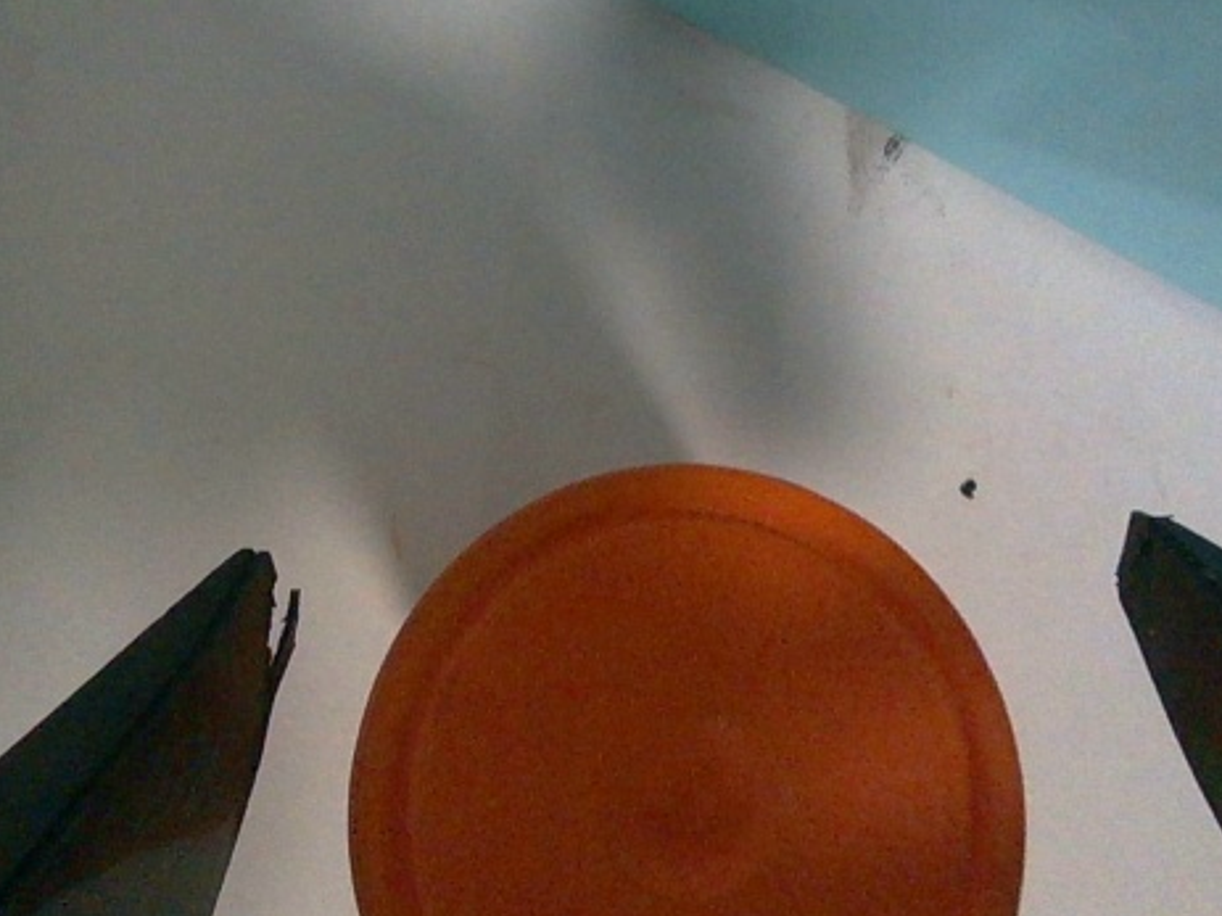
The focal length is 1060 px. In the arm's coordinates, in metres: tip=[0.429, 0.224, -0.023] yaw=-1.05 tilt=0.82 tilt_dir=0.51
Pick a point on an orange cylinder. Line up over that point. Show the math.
Orange cylinder: pixel (690, 724)
Where the gripper would land: (654, 559)
Gap right in the picture ≈ 0.000 m
Gap up in the picture ≈ -0.014 m
Picture right, in the arm's axes = (cos(yaw), sin(yaw)) = (cos(-1.05), sin(-1.05)) = (0.498, -0.867)
Picture up, in the arm's axes = (-sin(yaw), cos(yaw)) = (0.867, 0.498)
Move = gap right * picture right + gap up * picture up = 0.000 * (0.498, -0.867) + (-0.014) * (0.867, 0.498) = (-0.012, -0.007) m
Goal = tip + move = (0.429, 0.224) + (-0.012, -0.007) = (0.417, 0.217) m
Distance to move = sqrt((-0.012)^2 + (-0.007)^2) = 0.014 m
Lined up before moving (within 0.02 m)? 0.014 < 0.02, so yes
